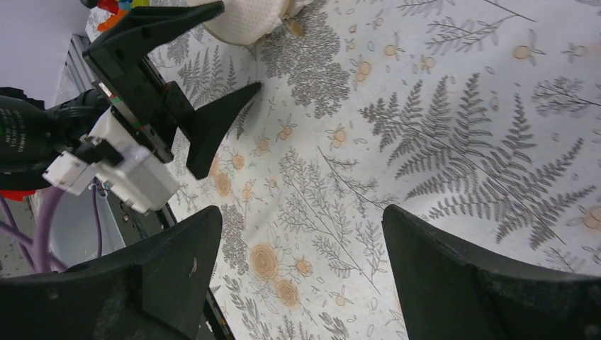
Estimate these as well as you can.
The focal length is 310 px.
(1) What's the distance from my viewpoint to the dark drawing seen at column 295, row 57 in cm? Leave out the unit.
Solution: 29.8
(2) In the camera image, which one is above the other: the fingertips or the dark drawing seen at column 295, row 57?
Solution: the dark drawing seen at column 295, row 57
